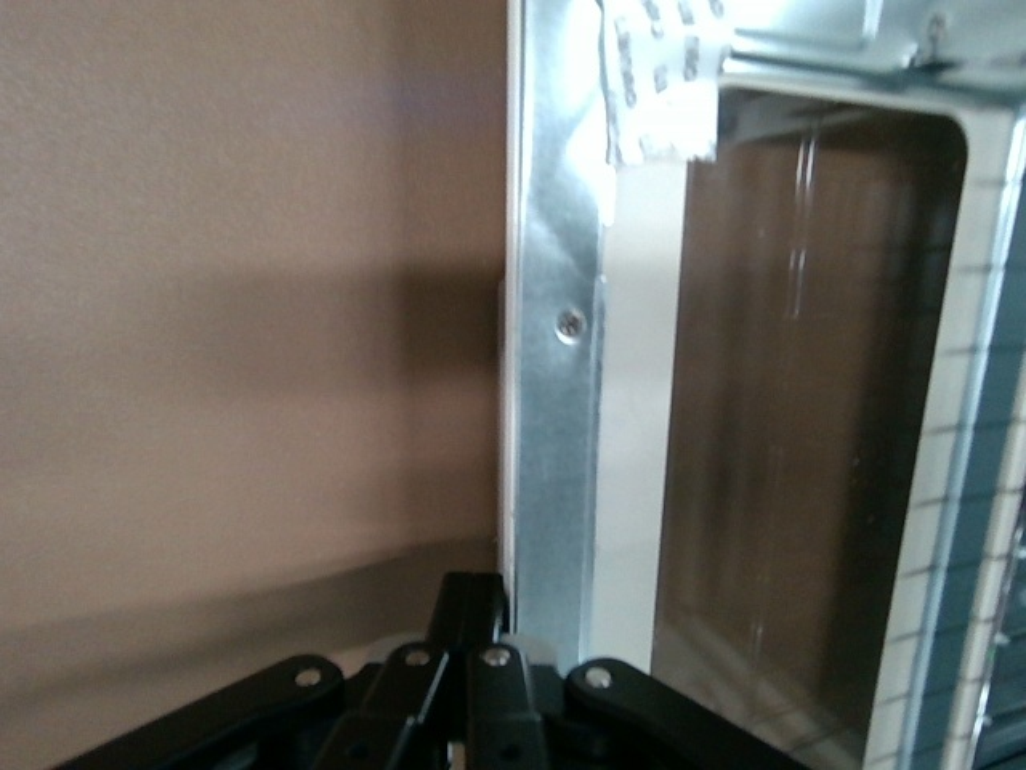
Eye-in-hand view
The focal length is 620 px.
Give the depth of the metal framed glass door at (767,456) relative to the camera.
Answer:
20.6 centimetres
